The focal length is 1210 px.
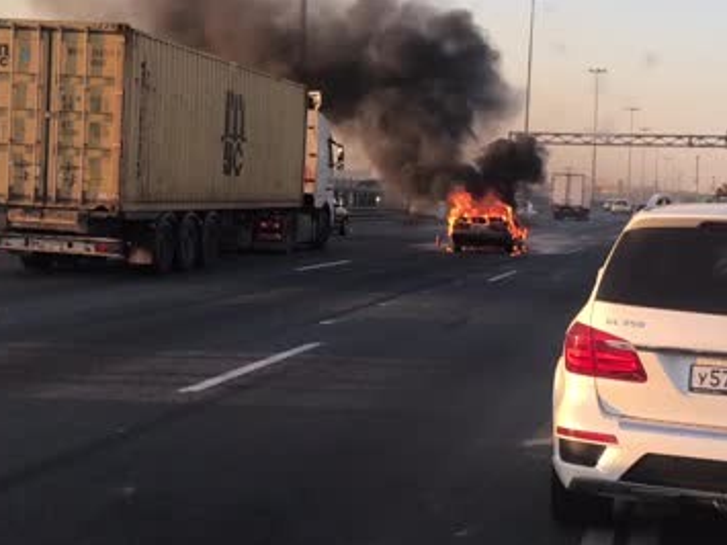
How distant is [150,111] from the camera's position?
19.0 metres

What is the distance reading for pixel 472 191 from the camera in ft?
131

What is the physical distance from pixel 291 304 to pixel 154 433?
852 centimetres

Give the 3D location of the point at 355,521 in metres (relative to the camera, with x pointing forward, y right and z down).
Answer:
(5.66, -0.04, 1.16)

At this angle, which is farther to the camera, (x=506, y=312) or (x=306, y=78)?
(x=306, y=78)

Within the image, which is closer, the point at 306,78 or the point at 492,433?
the point at 492,433

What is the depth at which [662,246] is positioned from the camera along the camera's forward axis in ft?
17.4

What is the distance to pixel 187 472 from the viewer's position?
21.5 ft

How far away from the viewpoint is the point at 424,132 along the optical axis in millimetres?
45069

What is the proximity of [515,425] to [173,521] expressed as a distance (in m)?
3.17

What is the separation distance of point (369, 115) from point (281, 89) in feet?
64.3

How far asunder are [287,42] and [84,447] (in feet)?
119

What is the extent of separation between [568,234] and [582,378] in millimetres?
47064

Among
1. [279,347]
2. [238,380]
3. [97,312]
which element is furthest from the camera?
[97,312]

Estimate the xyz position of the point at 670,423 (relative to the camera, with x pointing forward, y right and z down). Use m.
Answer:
(4.89, 1.26, 0.62)

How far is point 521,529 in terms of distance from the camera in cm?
556

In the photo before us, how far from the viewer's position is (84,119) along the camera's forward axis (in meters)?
18.5

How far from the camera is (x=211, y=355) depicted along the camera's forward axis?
11009mm

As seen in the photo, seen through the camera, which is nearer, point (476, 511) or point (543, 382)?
point (476, 511)

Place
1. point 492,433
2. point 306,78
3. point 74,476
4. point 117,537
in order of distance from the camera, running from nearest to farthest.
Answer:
point 117,537 < point 74,476 < point 492,433 < point 306,78

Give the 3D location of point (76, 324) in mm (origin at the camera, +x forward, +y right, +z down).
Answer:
(12972, -3010, 552)

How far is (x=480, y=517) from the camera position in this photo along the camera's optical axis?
5.77 m

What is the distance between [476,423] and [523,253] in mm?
25280
